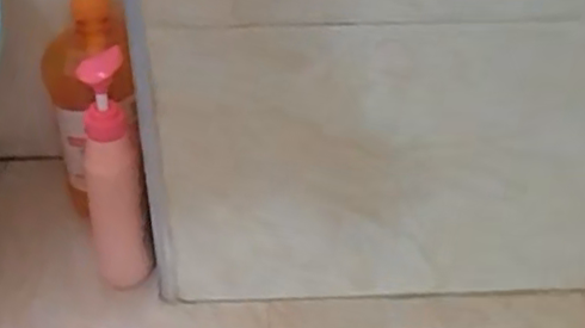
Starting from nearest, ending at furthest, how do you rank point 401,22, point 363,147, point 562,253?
1. point 401,22
2. point 363,147
3. point 562,253

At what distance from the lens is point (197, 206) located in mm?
666

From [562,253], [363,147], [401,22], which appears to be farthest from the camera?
[562,253]

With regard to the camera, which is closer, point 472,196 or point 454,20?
point 454,20

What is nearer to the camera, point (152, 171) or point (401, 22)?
point (401, 22)

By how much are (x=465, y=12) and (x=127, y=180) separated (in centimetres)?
31.7

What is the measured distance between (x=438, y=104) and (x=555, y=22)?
0.105m

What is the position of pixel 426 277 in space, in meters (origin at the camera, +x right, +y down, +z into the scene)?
(0.122, 0.103, 0.731)

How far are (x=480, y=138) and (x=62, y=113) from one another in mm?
386

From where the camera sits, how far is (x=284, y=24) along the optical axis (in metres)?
0.575

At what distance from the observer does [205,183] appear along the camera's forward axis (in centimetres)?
65.6

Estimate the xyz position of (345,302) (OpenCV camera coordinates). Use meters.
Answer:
(0.049, 0.128, 0.745)

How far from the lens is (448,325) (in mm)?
717

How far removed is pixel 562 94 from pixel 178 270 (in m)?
0.361

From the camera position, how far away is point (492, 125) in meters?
0.636

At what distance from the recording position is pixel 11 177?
0.909 meters

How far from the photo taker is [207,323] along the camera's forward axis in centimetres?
72.7

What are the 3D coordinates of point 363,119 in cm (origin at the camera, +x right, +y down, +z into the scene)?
(5.6, -3.5, 63.4)

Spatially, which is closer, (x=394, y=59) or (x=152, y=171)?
(x=394, y=59)

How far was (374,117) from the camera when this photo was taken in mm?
633

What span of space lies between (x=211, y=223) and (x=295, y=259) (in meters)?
0.086

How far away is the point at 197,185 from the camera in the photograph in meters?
0.656

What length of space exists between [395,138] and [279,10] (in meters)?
0.152
